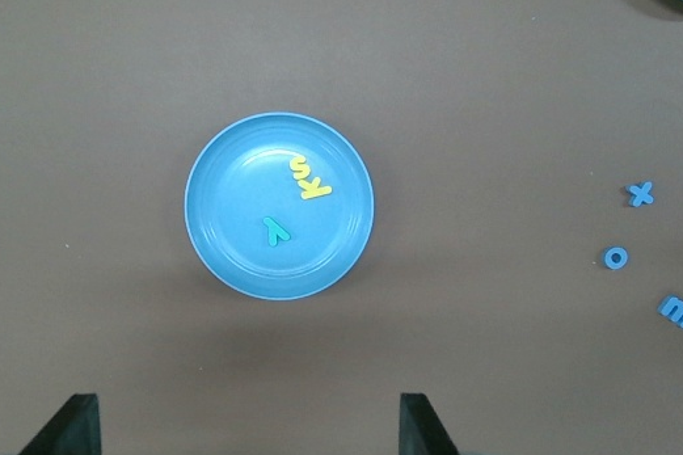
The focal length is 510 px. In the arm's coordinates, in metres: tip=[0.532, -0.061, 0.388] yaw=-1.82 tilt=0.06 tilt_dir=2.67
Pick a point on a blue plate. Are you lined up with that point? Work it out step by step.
Blue plate: pixel (281, 201)
Going straight down, the gripper lands at: (278, 219)
Gap right in the image ≈ 0.004 m
Gap up in the image ≈ 0.018 m
Image right, in the arm's axes = (cos(yaw), sin(yaw)) = (cos(-1.82), sin(-1.82)) = (-0.247, -0.969)
Image up, in the arm's axes = (-sin(yaw), cos(yaw)) = (0.969, -0.247)
Move = gap right × image right + gap up × image up = 0.004 × (-0.247, -0.969) + 0.018 × (0.969, -0.247) = (0.016, -0.008) m
Goal = tip + move = (0.532, -0.061) + (0.016, -0.008) = (0.548, -0.069) m
Length of the move = √(0.016² + (-0.008)²) = 0.018 m
Lined up (within 0.02 m)? 0.018 < 0.02, so yes
